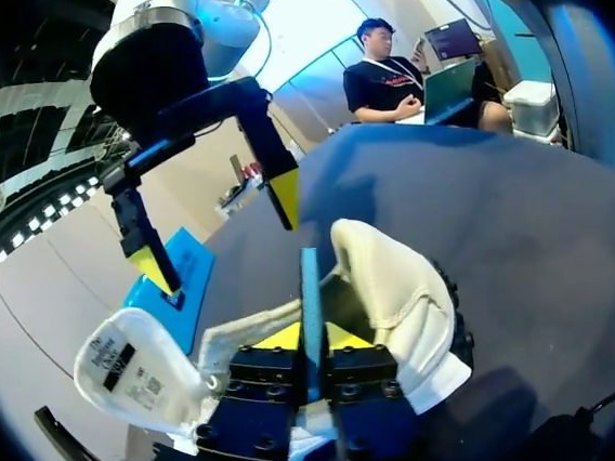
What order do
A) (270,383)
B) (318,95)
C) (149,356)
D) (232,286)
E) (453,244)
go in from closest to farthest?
(270,383)
(149,356)
(453,244)
(232,286)
(318,95)

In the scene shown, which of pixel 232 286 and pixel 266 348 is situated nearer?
pixel 266 348

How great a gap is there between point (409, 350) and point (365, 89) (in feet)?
4.338

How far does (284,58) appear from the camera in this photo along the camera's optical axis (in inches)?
57.67

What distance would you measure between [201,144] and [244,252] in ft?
6.458

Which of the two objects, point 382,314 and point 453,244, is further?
point 453,244

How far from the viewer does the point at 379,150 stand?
1.516 feet

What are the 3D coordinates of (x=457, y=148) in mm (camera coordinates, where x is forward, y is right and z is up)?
(284, 231, 129)

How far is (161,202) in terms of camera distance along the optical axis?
217.4cm

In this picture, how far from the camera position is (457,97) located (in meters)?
0.717

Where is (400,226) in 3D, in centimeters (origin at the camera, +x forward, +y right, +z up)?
(25.6, 10.9, 0.5)

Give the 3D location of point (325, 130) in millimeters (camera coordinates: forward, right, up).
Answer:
(1944, 157, 913)

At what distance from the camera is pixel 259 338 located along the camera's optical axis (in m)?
0.128

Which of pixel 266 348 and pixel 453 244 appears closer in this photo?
pixel 266 348

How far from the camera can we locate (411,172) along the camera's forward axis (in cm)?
32.2

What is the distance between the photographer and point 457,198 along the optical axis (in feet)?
0.729

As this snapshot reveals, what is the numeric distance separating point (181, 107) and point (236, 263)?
42.6 cm

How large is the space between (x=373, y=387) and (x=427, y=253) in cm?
17.1

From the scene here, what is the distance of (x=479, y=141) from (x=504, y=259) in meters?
0.228

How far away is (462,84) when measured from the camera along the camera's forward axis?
2.167 ft

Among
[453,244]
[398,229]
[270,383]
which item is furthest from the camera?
[398,229]

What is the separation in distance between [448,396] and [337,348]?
103 millimetres

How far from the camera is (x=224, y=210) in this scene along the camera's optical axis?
1.665m
